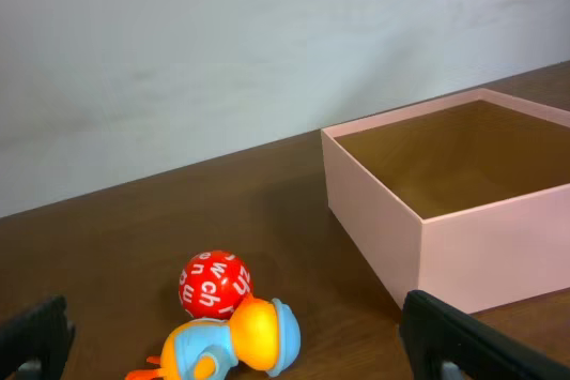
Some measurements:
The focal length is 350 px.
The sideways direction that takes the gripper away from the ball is right.
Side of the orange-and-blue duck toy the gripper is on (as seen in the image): left
